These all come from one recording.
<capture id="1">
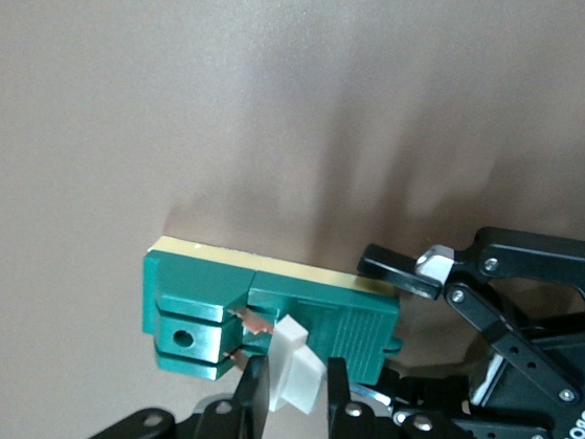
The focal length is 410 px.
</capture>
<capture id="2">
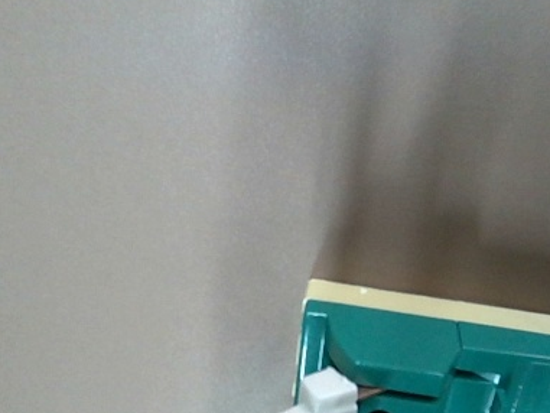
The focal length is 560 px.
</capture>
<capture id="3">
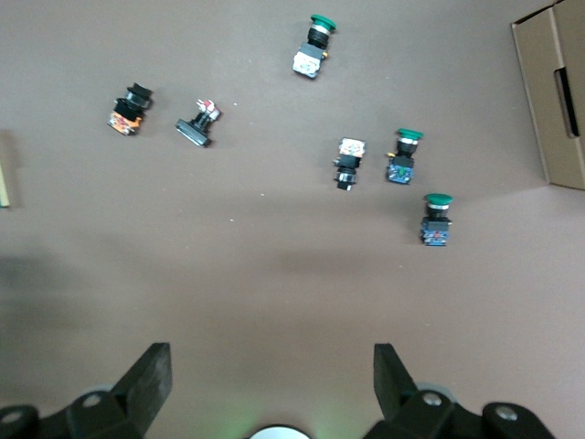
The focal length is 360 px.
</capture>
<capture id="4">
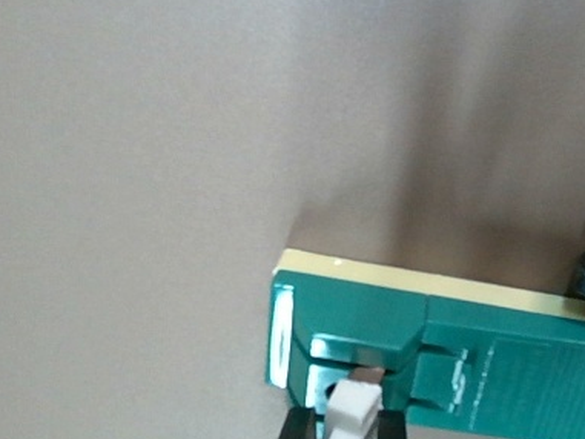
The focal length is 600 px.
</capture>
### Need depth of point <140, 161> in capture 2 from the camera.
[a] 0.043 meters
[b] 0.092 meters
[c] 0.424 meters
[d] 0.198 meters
d

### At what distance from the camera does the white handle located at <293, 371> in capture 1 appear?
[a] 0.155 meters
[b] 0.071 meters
a

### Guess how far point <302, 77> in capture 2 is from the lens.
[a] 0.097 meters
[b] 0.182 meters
b

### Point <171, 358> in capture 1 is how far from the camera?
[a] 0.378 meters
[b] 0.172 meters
b

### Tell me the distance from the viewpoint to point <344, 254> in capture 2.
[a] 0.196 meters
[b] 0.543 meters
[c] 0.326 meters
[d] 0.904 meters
a

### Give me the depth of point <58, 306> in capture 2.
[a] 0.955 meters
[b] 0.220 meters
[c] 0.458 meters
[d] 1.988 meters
b

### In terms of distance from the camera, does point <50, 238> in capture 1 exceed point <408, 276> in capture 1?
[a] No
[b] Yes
b

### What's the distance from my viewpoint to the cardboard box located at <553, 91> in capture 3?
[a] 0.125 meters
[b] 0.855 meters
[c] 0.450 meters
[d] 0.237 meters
c

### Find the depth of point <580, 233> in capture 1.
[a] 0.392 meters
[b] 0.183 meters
b

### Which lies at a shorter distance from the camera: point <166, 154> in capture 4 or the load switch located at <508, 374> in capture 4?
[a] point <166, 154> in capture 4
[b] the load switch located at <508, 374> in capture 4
b

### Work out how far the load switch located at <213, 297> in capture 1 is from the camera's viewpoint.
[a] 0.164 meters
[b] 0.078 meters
a

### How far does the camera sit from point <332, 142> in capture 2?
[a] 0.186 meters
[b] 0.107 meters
a

